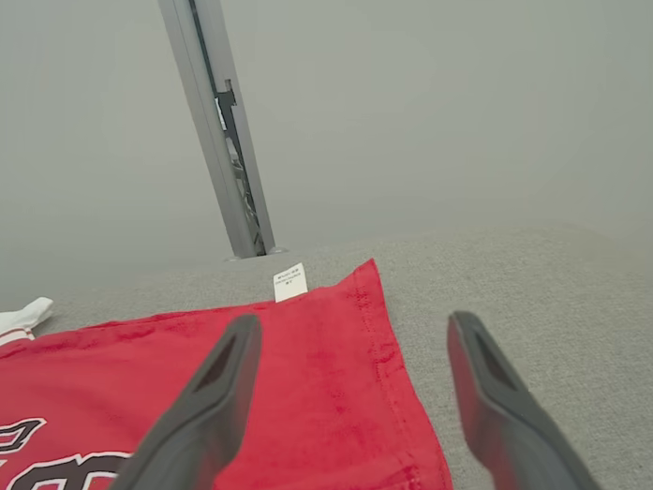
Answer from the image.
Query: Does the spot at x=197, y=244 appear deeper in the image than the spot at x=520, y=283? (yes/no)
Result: yes
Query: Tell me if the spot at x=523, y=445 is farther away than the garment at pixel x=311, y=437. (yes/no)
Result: no
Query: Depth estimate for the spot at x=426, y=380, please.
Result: ~9.9 inches
